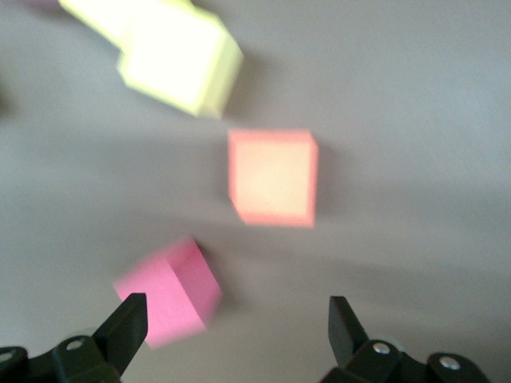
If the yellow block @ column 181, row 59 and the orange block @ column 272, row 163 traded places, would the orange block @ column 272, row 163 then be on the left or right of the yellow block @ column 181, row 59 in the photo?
left
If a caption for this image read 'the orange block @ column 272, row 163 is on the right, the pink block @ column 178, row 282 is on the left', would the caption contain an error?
no
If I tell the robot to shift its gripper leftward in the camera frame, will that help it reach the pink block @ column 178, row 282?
yes
